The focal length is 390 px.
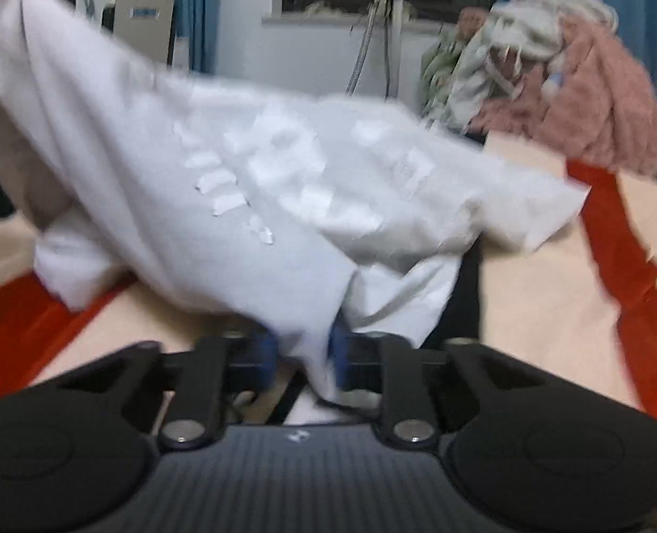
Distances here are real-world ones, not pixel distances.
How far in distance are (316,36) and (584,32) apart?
3.698 feet

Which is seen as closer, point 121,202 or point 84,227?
point 121,202

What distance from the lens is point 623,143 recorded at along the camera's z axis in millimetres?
813

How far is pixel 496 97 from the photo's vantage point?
1.007 metres

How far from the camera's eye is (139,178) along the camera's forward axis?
14.7 centimetres

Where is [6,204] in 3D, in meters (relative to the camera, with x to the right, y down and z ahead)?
(-0.292, -0.048, 0.266)

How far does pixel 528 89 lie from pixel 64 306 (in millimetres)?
1171

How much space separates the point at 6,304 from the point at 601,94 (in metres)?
1.196

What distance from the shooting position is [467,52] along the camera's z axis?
103.2 centimetres

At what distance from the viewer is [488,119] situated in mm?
1012

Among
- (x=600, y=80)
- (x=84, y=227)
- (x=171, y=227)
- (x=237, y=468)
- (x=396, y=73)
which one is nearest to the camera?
(x=237, y=468)

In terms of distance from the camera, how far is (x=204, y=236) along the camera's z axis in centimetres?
14.8

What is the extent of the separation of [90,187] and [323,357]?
125 mm

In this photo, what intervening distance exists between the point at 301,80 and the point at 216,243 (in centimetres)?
168.8

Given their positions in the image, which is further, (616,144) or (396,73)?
(396,73)

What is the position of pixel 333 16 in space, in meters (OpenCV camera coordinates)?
(0.038, -1.067, 1.443)

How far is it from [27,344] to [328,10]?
1790mm

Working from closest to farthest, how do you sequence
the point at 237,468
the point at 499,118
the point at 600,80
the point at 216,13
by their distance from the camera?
the point at 237,468, the point at 600,80, the point at 499,118, the point at 216,13

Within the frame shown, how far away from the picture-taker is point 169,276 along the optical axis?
0.157 meters

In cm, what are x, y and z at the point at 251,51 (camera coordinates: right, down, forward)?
(-35.1, -100.7, 162.4)

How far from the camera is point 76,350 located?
17.2 centimetres

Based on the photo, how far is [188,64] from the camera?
161.8 cm

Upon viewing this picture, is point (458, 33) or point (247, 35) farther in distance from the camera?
point (247, 35)
